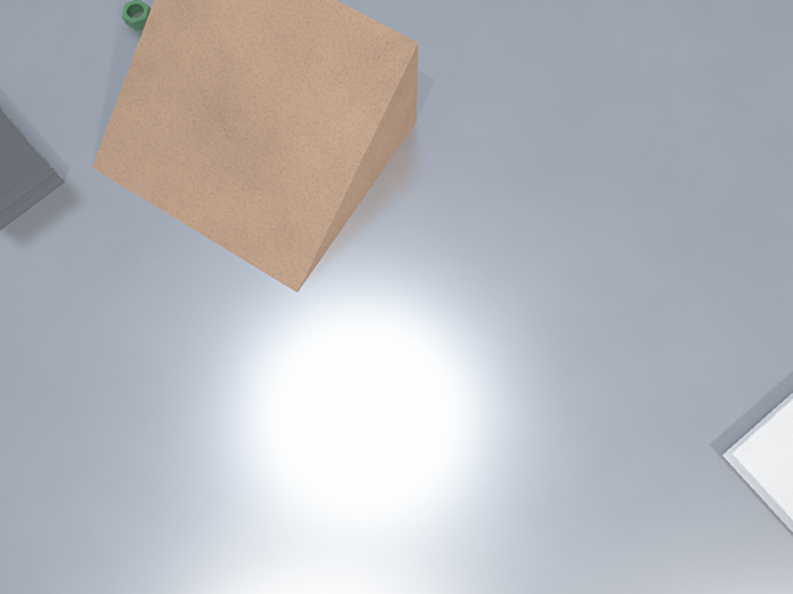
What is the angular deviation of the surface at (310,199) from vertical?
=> 59°.
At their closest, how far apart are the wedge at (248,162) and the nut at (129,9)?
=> 2.5 cm.
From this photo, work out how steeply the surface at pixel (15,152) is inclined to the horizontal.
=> 0°.
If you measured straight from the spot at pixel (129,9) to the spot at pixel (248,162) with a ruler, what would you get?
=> 11.9 cm.
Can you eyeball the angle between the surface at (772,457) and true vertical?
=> 90°.
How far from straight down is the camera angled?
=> 17°.
